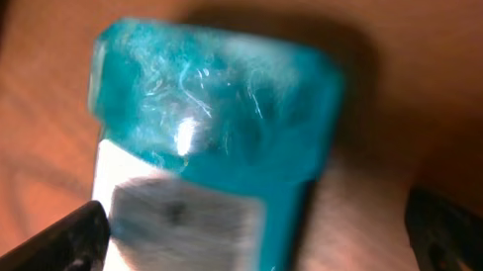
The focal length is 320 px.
Alignment to the white label at (182, 216), two components please: lateral and vertical. Use a full sentence.
Answer: The alignment correction needed for the white label at (182, 216) in the tool frame is 1.8 cm to the left and 0.6 cm up.
Find the distance between the white label at (182, 216) and the camera. Use a full sentence.
Answer: In this image, the depth of the white label at (182, 216) is roughly 9.0 cm.
